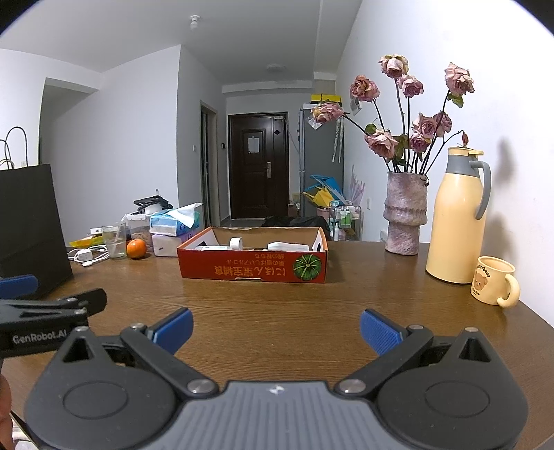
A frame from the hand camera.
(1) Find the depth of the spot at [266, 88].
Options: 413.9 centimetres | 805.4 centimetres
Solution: 413.9 centimetres
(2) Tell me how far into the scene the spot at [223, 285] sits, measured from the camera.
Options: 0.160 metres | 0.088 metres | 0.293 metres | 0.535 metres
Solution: 0.535 metres
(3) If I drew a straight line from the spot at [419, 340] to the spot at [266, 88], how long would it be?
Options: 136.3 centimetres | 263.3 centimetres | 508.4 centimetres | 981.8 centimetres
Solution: 508.4 centimetres
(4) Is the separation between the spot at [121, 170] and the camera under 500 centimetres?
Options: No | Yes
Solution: Yes
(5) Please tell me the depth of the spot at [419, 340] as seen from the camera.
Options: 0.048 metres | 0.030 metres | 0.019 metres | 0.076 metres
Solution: 0.076 metres
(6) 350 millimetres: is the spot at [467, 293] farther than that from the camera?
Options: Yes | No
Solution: Yes
